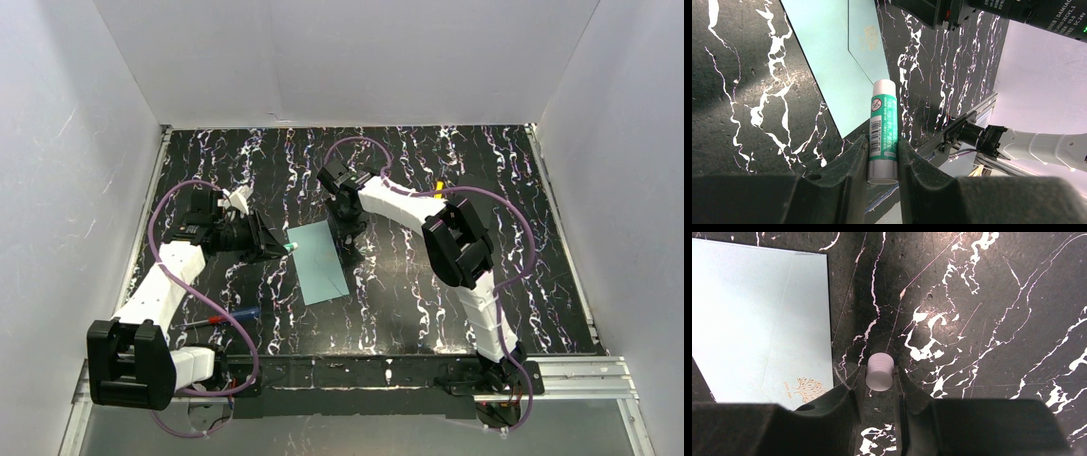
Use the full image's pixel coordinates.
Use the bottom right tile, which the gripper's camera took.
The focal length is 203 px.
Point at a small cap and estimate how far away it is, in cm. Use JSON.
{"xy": [879, 365], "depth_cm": 14.1}
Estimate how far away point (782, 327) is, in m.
0.141
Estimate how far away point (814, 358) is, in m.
0.154
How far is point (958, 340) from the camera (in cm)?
14.4
